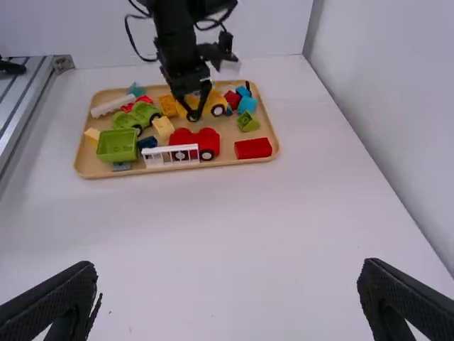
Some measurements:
what's the side-to-side gap from the fingers to the red rectangular block at pixel (256, 148)
Use centimetres. I'd say 5 centimetres to the right.
Left or right: where is the car at pixel (207, 138) relative to the jaws? Left for the car at pixel (207, 138).
